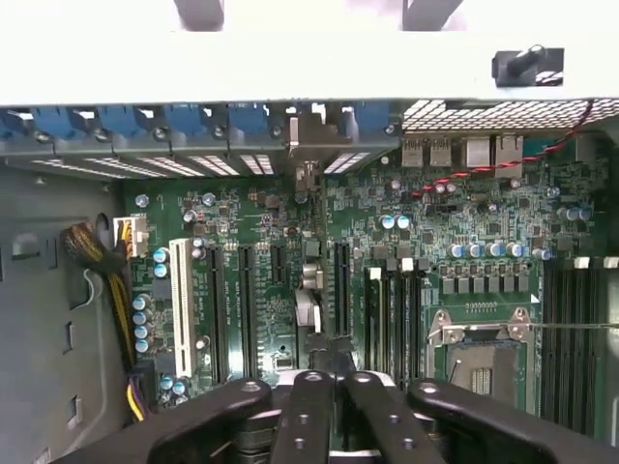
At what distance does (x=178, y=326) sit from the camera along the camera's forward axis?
23.4 centimetres

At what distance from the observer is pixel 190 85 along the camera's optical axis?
9.3cm

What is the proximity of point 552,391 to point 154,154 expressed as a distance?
0.294 m

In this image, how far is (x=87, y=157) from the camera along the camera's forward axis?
141mm

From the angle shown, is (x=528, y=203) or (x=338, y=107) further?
(x=528, y=203)

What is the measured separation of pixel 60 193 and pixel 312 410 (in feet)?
0.538

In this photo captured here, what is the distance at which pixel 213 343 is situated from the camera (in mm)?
246

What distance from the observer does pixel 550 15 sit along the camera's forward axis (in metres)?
0.267

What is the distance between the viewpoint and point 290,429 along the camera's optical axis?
0.263ft

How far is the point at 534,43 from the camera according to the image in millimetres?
98

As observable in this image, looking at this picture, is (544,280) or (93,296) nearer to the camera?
(93,296)

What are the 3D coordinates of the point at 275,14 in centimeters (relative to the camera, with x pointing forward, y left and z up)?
(25.6, 2.3, 15.0)

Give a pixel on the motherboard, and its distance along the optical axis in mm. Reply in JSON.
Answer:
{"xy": [251, 221], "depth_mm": 246}

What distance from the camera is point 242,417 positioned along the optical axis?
0.308 feet

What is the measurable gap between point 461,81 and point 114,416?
0.833ft

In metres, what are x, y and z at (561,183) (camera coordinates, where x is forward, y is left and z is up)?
(0.256, -0.172, 0.036)

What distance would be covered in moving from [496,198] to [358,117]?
0.550 ft

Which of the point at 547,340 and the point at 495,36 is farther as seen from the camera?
the point at 547,340
